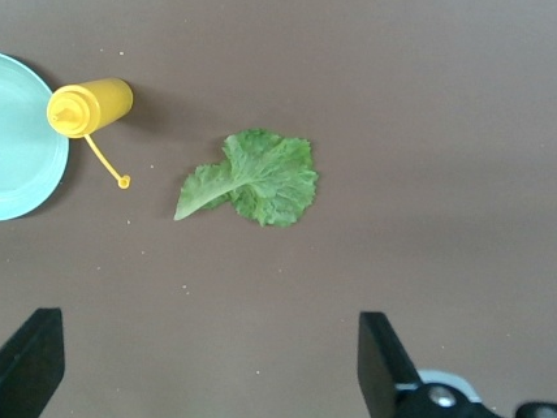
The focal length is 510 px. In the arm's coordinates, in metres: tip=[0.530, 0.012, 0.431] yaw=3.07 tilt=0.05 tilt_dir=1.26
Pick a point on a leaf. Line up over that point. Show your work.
Leaf: pixel (267, 177)
Where the gripper would land: (240, 132)
Error right in the image: about 0.031 m
Error up in the image: about -0.051 m
Image right, in the arm's axes = (cos(yaw), sin(yaw)) = (cos(3.07), sin(3.07)) = (-0.997, 0.072)
Image up, in the arm's axes = (-sin(yaw), cos(yaw)) = (-0.072, -0.997)
Move = error right * image right + error up * image up = 0.031 * (-0.997, 0.072) + (-0.051) * (-0.072, -0.997) = (-0.027, 0.053) m
Goal = tip + move = (0.530, 0.012) + (-0.027, 0.053) = (0.503, 0.065) m
Length of the move = sqrt((-0.027)^2 + 0.053^2) = 0.059 m
Lined up before moving (within 0.02 m)? 0.059 >= 0.02, so no
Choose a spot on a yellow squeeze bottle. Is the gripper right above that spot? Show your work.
Yellow squeeze bottle: pixel (80, 108)
Where the gripper would land: (240, 132)
Error right in the image: about -0.136 m
Error up in the image: about 0.044 m
Image right, in the arm's axes = (cos(yaw), sin(yaw)) = (cos(3.07), sin(3.07)) = (-0.997, 0.072)
Image up, in the arm's axes = (-sin(yaw), cos(yaw)) = (-0.072, -0.997)
Move = error right * image right + error up * image up = -0.136 * (-0.997, 0.072) + 0.044 * (-0.072, -0.997) = (0.132, -0.054) m
Goal = tip + move = (0.530, 0.012) + (0.132, -0.054) = (0.662, -0.042) m
Length of the move = sqrt(0.132^2 + (-0.054)^2) = 0.143 m
Lined up (within 0.02 m)? 0.143 >= 0.02, so no
